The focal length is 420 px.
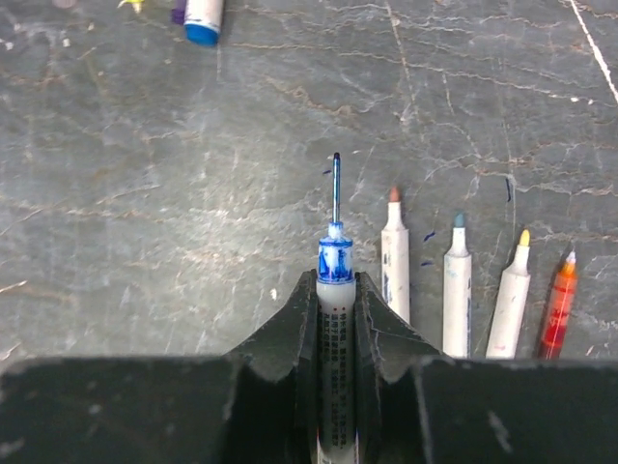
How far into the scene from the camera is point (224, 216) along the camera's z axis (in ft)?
0.71

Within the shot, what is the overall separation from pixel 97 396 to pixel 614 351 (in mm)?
230

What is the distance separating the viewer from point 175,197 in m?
0.22

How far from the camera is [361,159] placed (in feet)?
0.66

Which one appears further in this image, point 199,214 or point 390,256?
point 199,214

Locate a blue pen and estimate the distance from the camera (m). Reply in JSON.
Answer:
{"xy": [334, 254], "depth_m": 0.125}

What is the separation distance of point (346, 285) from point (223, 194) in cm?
11.5

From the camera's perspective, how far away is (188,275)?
0.22m

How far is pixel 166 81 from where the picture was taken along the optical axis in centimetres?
21.3

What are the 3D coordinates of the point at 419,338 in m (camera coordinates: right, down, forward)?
(0.023, 0.022, 0.083)

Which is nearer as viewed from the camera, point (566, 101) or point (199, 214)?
point (566, 101)

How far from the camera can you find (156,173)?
0.22m

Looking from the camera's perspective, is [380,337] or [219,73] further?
[219,73]

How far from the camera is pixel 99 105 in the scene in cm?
22.1

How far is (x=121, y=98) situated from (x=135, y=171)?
37 mm

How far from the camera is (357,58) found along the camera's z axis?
0.20 m

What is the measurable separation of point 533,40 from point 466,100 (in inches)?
1.53

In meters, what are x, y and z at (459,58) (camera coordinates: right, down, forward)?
(0.069, -0.080, 0.187)
